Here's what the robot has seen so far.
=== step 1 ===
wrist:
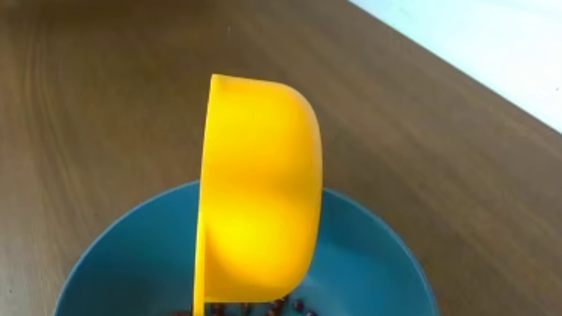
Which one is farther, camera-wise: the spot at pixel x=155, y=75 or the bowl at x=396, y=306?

spot at pixel x=155, y=75

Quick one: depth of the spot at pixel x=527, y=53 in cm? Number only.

46.1

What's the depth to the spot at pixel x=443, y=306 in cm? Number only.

33.2

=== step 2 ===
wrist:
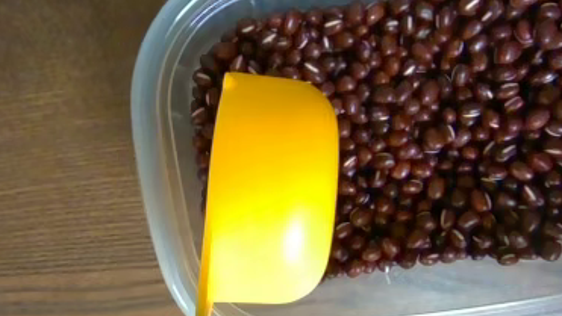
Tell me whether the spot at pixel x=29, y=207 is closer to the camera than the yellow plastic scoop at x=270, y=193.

no

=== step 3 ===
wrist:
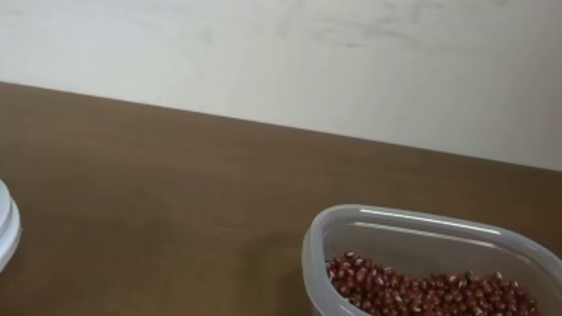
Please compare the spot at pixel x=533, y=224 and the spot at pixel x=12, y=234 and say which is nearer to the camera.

spot at pixel x=12, y=234

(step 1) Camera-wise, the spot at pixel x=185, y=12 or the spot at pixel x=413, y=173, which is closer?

spot at pixel x=413, y=173

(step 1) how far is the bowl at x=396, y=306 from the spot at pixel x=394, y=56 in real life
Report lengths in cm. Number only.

37.3

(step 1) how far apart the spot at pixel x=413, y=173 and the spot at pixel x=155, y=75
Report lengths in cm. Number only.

30.3

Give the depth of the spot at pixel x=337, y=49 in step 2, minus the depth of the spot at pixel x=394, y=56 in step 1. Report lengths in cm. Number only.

-39.5

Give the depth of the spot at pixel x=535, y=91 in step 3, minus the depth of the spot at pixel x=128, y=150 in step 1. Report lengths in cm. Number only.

15.8

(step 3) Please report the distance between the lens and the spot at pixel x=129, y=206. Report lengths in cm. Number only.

41.7

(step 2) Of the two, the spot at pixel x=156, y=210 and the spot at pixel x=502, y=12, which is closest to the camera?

spot at pixel x=156, y=210

